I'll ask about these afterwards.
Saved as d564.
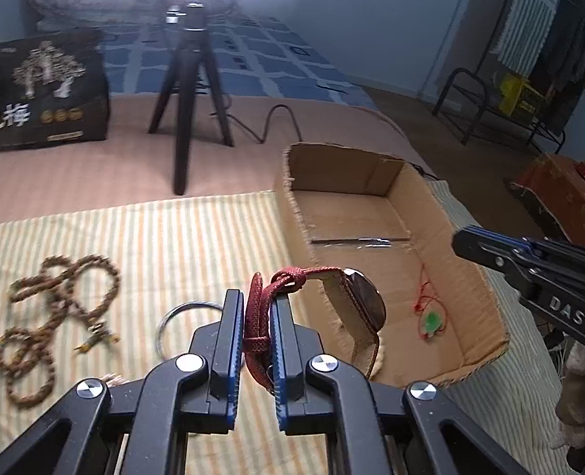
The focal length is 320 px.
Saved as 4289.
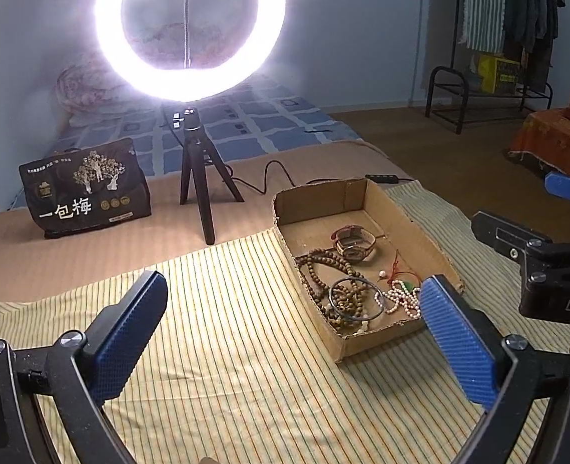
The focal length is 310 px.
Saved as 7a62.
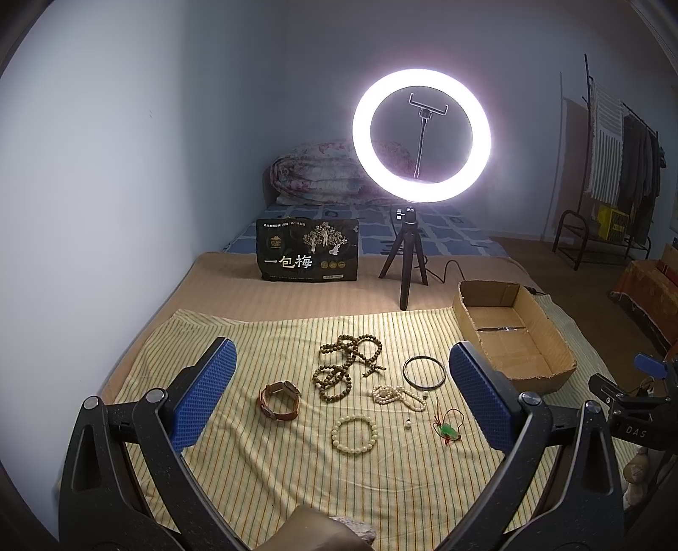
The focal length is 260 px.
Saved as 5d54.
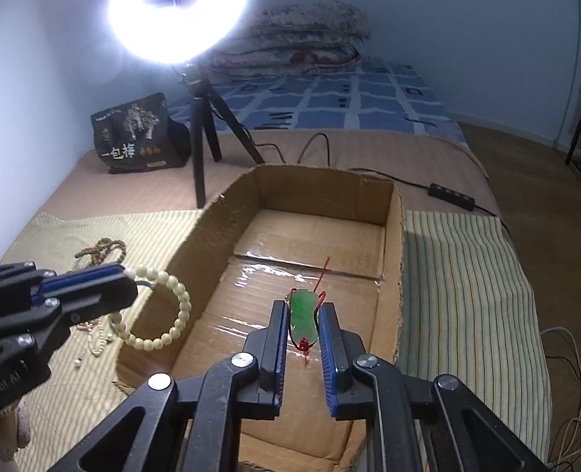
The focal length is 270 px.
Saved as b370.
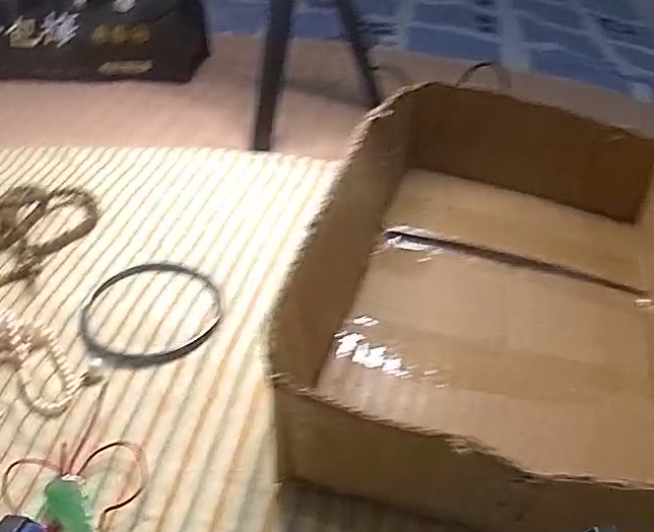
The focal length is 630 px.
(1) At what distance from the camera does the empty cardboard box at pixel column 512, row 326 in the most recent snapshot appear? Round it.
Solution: approximately 29 centimeters
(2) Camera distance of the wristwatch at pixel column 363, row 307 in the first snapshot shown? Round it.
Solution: approximately 13 centimeters
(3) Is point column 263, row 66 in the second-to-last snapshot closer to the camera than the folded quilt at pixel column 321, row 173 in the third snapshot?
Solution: yes
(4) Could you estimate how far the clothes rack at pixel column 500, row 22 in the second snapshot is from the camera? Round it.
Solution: approximately 137 centimeters
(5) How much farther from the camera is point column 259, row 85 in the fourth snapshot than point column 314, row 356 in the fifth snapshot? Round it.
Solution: 64 centimeters
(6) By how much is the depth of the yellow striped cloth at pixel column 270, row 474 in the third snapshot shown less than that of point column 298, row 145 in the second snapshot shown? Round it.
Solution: 54 centimeters
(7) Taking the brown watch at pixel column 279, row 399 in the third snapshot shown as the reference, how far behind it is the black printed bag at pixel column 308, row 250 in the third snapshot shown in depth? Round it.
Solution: approximately 26 centimeters
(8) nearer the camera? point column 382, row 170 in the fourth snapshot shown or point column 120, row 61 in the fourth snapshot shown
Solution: point column 382, row 170 in the fourth snapshot shown
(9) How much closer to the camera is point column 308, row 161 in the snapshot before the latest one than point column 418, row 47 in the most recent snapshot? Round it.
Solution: 24 centimeters
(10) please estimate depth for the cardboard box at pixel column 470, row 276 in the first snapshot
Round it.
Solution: approximately 29 centimeters
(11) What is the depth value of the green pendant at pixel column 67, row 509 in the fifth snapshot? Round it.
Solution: approximately 20 centimeters
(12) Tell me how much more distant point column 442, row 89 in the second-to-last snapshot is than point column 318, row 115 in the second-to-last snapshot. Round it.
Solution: approximately 62 centimeters
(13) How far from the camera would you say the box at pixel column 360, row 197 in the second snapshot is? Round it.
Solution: approximately 51 centimeters
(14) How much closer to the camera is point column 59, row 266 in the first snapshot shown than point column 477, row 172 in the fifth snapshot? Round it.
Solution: 16 centimeters
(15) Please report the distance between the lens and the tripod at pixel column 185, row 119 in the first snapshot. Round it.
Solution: approximately 31 centimeters
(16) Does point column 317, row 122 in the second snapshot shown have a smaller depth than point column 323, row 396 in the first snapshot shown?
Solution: no
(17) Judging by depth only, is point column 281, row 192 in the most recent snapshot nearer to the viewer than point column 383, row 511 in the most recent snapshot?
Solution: no
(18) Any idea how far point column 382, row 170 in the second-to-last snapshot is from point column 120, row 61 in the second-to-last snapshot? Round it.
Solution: approximately 92 centimeters
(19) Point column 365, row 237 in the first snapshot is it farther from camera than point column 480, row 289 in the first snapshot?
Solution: yes
